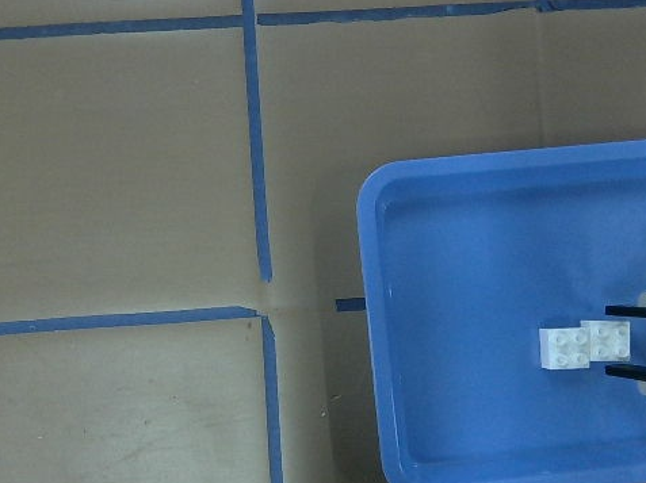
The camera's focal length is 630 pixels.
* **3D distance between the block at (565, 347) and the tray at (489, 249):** 9.7 centimetres
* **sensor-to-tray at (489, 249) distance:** 51.4 centimetres
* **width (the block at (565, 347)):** 3.7 centimetres
